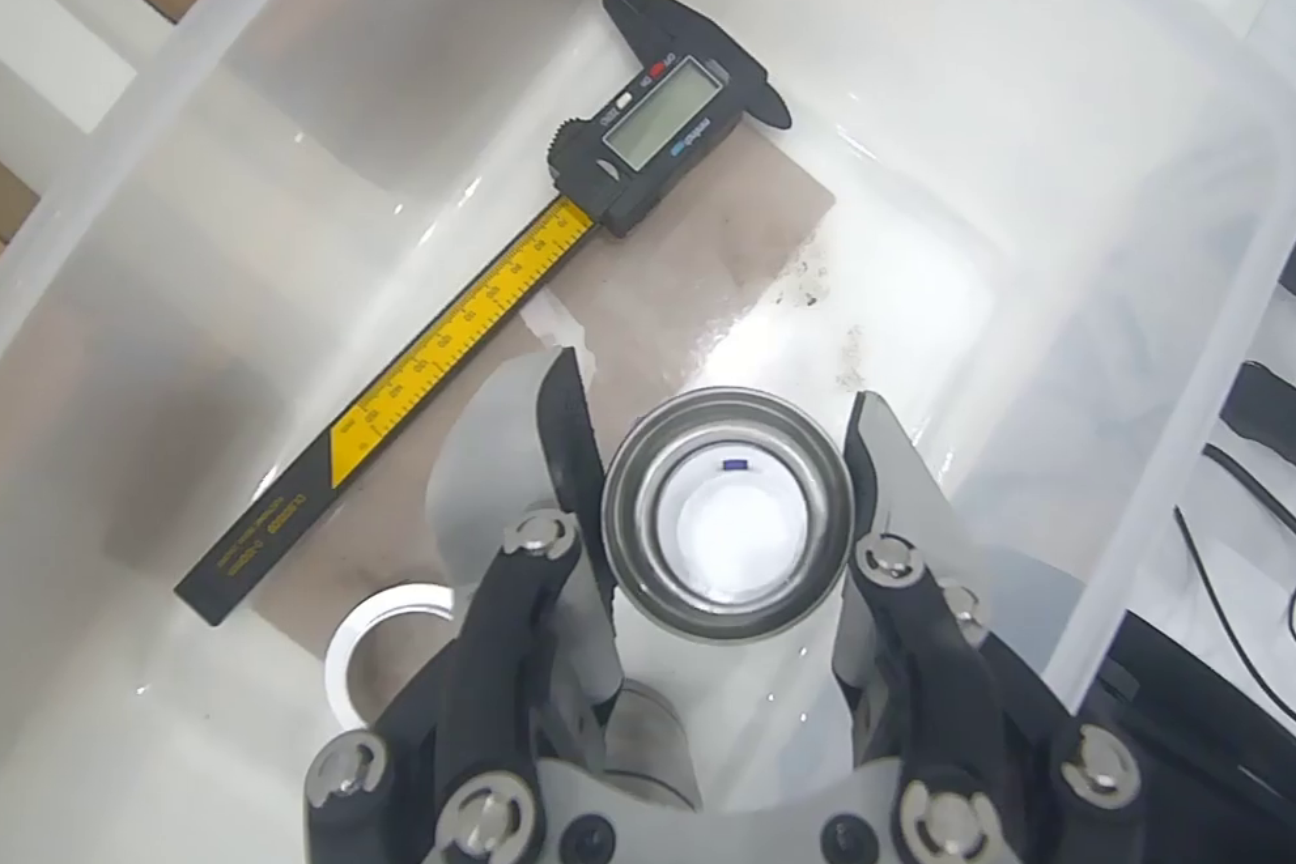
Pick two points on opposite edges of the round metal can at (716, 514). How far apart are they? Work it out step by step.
Physical span ~ 4.3 cm
Edge pixels: (603, 514), (852, 514)
Apparent span = 852 - 603 = 249 px
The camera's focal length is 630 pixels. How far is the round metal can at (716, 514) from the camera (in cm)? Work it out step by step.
Distance from the camera = focal length * physical span / apparent span = 630 * 4.3 / 249 = 10.9 cm
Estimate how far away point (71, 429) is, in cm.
12.2
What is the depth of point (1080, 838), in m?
0.07
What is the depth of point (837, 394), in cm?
21.3
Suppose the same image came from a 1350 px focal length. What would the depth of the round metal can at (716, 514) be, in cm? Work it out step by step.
Distance from the camera = focal length * physical span / apparent span = 1350 * 4.3 / 249 = 23.3 cm
